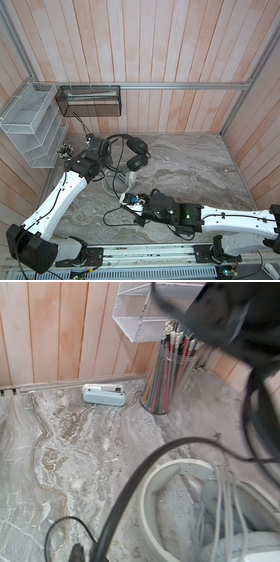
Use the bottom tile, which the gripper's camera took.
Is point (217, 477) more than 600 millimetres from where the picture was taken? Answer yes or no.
no
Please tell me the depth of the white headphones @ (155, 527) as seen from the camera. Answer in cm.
33 centimetres
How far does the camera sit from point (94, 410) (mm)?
512 millimetres
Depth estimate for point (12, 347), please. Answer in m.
0.49 metres
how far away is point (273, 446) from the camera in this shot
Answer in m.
0.19 metres
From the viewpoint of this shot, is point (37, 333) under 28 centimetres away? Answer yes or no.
no
